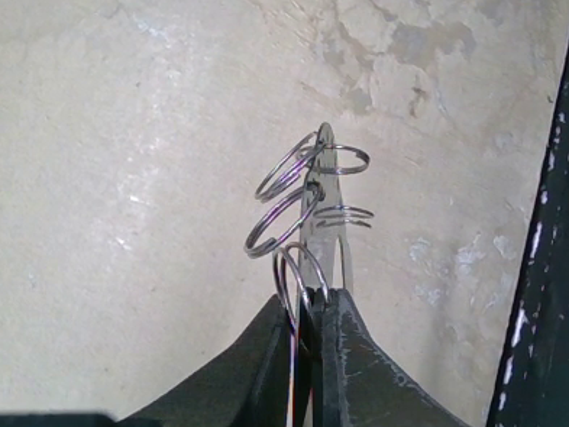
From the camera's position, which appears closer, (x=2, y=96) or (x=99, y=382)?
(x=99, y=382)

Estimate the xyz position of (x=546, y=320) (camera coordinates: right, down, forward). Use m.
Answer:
(0.131, 0.054, 0.302)

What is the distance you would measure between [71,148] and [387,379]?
0.953 ft

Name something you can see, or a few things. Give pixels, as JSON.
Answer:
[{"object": "keyring", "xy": [309, 204]}]

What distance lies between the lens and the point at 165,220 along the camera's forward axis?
333 mm

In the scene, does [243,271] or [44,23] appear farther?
[44,23]

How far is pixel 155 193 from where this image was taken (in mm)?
337

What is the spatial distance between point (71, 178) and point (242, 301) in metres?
0.11

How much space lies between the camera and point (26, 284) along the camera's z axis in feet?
1.09

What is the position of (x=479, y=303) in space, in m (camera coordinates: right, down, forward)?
(0.099, 0.045, 0.309)

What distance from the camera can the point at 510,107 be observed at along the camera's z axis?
1.087 ft

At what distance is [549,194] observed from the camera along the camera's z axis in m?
0.32

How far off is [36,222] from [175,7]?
0.463 ft

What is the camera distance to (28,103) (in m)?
0.35

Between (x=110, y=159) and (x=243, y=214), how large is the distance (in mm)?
79

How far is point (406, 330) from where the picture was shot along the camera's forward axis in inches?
12.17

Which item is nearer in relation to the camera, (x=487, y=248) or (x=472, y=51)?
(x=487, y=248)

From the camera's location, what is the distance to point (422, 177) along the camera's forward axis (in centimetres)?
32.6
